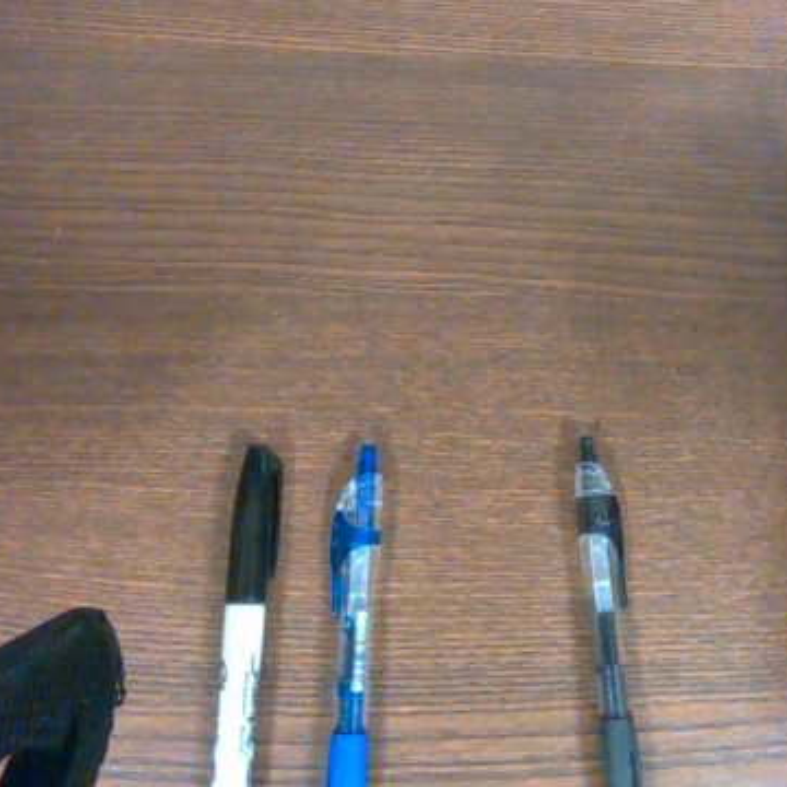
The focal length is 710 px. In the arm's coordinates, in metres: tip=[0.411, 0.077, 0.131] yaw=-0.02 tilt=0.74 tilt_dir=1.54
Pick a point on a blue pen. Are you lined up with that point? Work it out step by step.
Blue pen: pixel (355, 613)
Spot straight below the gripper: (460, 620)
Gap right in the picture ~ -0.033 m
Gap up in the picture ~ 0.002 m
Picture right, in the arm's axes = (cos(yaw), sin(yaw)) = (cos(-0.02), sin(-0.02)) = (1.000, -0.020)
Picture up, in the arm's axes = (-sin(yaw), cos(yaw)) = (0.020, 1.000)
Move = gap right * picture right + gap up * picture up = -0.033 * (1.000, -0.020) + 0.002 * (0.020, 1.000) = (-0.033, 0.003) m
Target = tip + move = (0.411, 0.077) + (-0.033, 0.003) = (0.378, 0.080) m
Distance to move = sqrt((-0.033)**2 + 0.003**2) = 0.033 m
Lined up (within 0.02 m)? 0.033 >= 0.02, so no
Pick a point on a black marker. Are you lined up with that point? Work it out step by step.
Black marker: pixel (245, 613)
Spot straight below the gripper: (460, 620)
Gap right in the picture ~ -0.066 m
Gap up in the picture ~ 0.002 m
Picture right, in the arm's axes = (cos(yaw), sin(yaw)) = (cos(-0.02), sin(-0.02)) = (1.000, -0.020)
Picture up, in the arm's axes = (-sin(yaw), cos(yaw)) = (0.020, 1.000)
Move = gap right * picture right + gap up * picture up = -0.066 * (1.000, -0.020) + 0.002 * (0.020, 1.000) = (-0.066, 0.003) m
Target = tip + move = (0.411, 0.077) + (-0.066, 0.003) = (0.345, 0.080) m
Distance to move = sqrt((-0.066)**2 + 0.003**2) = 0.066 m
Lined up (within 0.02 m)? 0.066 >= 0.02, so no
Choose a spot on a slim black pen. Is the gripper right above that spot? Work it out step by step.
Slim black pen: pixel (600, 591)
Spot straight below the gripper: (460, 620)
Gap right in the picture ~ 0.045 m
Gap up in the picture ~ 0.010 m
Picture right, in the arm's axes = (cos(yaw), sin(yaw)) = (cos(-0.02), sin(-0.02)) = (1.000, -0.020)
Picture up, in the arm's axes = (-sin(yaw), cos(yaw)) = (0.020, 1.000)
Move = gap right * picture right + gap up * picture up = 0.045 * (1.000, -0.020) + 0.010 * (0.020, 1.000) = (0.045, 0.009) m
Target = tip + move = (0.411, 0.077) + (0.045, 0.009) = (0.456, 0.086) m
Distance to move = sqrt(0.045**2 + 0.009**2) = 0.046 m
Lined up (within 0.02 m)? 0.046 >= 0.02, so no
